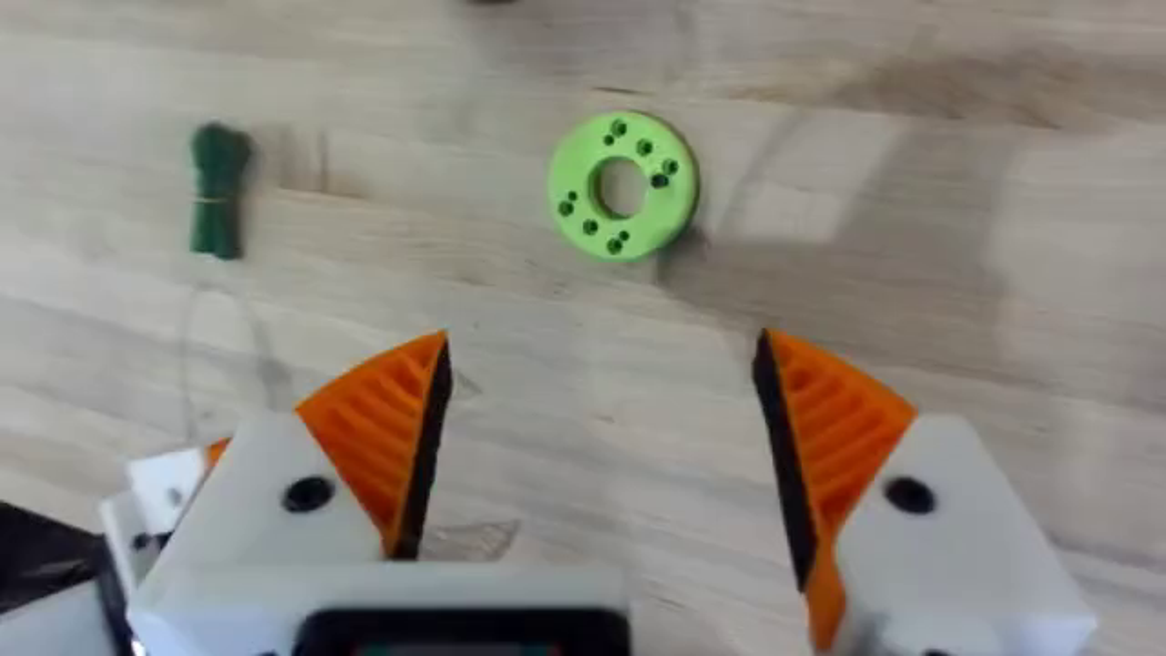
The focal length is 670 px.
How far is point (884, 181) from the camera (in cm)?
37.1
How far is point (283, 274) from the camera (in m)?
0.510
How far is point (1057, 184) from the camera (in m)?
0.347
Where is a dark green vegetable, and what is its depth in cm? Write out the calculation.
Location: (217, 188)
Edge pixels: (220, 257), (222, 124)
Apparent size = √((222 − 220)² + (257 − 124)²) = 133 px
Physical size ≈ 9.8 cm
Distance from the camera = focal length × physical size / apparent size = 670 × 9.8 / 133 = 49.4 cm
